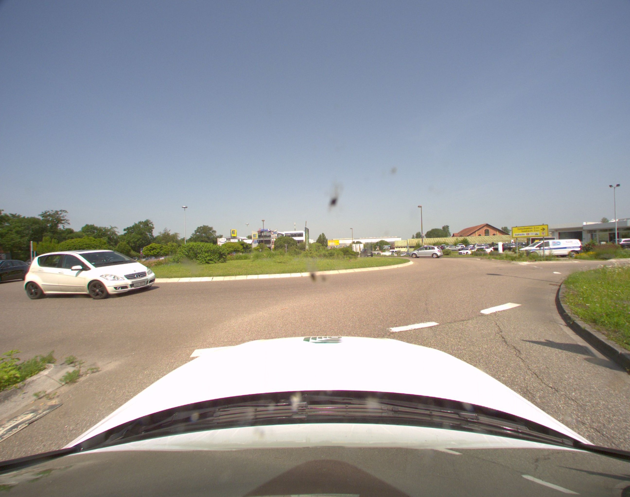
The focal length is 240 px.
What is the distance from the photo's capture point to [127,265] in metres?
8.71

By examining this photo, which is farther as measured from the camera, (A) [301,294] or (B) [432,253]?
(B) [432,253]

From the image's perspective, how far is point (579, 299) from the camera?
221 inches

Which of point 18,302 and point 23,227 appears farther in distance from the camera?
point 23,227

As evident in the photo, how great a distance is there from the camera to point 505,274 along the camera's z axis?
11.4 meters

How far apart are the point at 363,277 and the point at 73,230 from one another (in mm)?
104400

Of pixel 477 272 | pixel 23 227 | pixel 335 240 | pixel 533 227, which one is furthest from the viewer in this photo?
pixel 23 227

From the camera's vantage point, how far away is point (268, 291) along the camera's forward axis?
7.90m

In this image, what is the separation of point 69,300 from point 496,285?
47.3ft

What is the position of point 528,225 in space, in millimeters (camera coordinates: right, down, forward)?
(18102, -1883, 20463)

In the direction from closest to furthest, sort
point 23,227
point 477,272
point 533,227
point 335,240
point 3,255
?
point 477,272
point 533,227
point 335,240
point 3,255
point 23,227

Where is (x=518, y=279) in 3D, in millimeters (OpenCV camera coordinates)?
(8260, 1310, 9776)

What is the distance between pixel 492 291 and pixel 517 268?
31.1 feet

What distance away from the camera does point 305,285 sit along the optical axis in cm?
878

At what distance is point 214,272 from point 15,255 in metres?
86.4

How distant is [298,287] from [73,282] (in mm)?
7280

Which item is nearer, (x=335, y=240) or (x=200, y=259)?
(x=200, y=259)

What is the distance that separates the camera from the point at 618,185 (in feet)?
110

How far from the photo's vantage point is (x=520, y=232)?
68.4 feet

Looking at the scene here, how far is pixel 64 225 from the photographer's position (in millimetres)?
67957

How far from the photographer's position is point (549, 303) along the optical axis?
5.89 metres

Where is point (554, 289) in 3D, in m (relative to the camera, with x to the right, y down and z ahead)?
(7.61, 1.36, 7.62)

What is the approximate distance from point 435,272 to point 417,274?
6.21 ft
